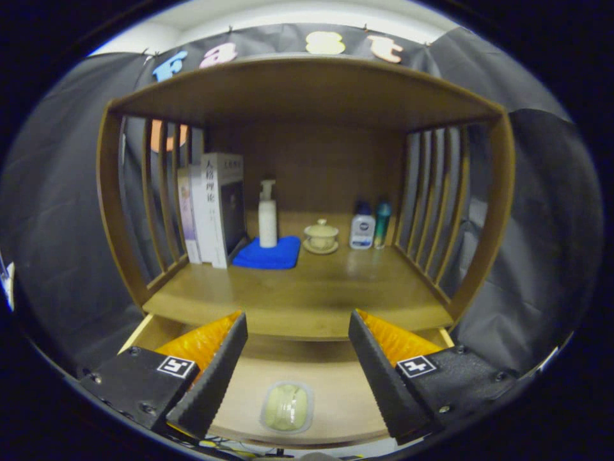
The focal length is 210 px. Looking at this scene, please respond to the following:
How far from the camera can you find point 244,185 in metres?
0.524

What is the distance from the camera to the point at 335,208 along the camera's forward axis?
54.7cm

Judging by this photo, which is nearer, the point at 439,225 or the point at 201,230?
the point at 439,225

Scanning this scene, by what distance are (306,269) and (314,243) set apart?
0.293ft

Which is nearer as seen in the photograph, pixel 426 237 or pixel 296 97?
pixel 296 97

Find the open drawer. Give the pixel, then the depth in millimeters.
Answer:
(334, 390), 253 millimeters

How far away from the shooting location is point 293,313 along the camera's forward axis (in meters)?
0.300

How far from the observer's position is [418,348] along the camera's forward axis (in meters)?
0.082

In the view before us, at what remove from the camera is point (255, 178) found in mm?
519

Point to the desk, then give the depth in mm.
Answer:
(303, 288), 368 mm

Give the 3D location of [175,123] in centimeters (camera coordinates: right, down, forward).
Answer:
(-27.2, -26.3, 31.9)

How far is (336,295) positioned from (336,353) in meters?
0.145

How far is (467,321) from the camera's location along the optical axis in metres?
0.606

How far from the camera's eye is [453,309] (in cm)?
26.2

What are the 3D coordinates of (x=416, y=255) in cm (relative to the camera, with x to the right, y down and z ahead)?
(24.8, 6.1, 42.5)

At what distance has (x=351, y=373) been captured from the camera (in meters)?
0.290

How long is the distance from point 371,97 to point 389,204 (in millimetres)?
344

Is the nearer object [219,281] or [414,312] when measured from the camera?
[414,312]

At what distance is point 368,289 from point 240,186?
39.9 centimetres
